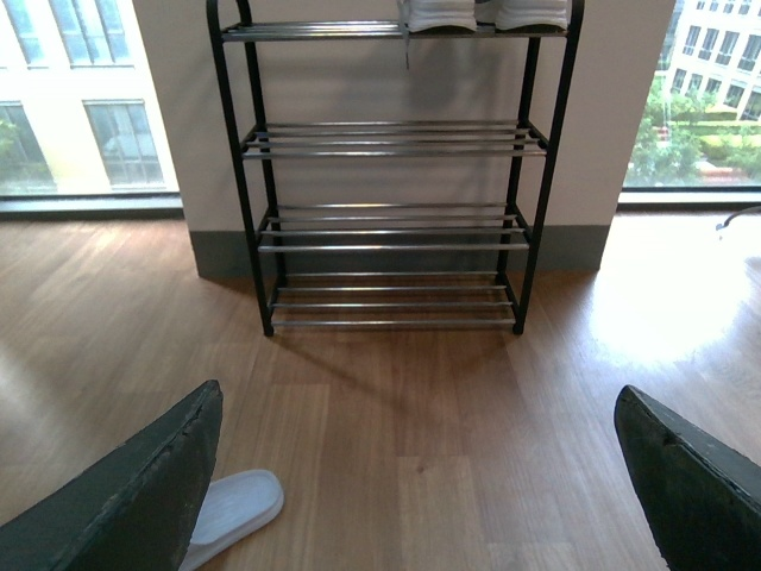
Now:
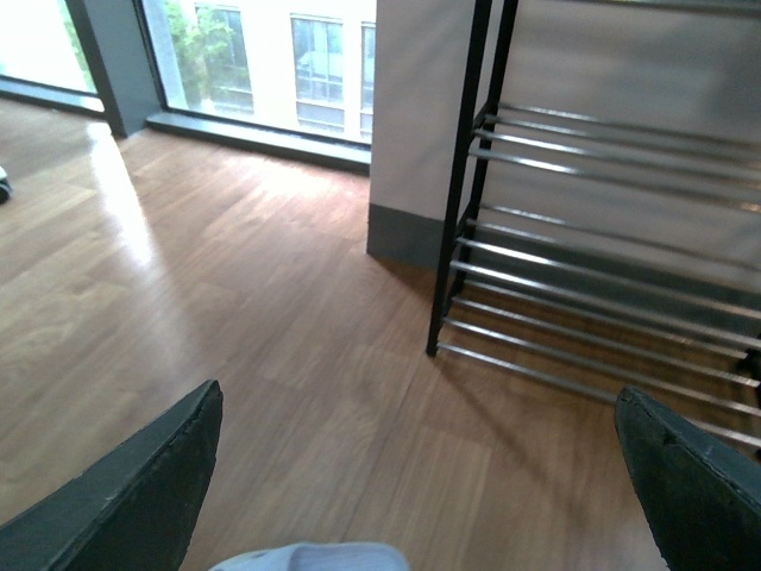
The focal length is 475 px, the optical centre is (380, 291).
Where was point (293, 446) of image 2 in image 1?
hidden
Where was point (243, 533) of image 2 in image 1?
out of view
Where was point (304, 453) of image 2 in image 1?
hidden
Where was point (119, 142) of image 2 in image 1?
out of view
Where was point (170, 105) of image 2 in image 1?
out of view
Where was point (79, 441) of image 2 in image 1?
out of view
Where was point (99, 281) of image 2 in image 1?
out of view
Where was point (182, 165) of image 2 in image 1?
out of view
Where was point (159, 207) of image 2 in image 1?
out of view
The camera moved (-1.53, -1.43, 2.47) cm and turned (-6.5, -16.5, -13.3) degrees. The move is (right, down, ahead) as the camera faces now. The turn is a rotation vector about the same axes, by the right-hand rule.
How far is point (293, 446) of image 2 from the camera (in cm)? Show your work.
Match in image 1: hidden, so can't triangulate
Depth by eye: about 66.7 cm
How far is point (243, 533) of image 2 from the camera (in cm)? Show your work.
Match in image 1: out of view, so can't triangulate
Depth by eye: about 57.7 cm
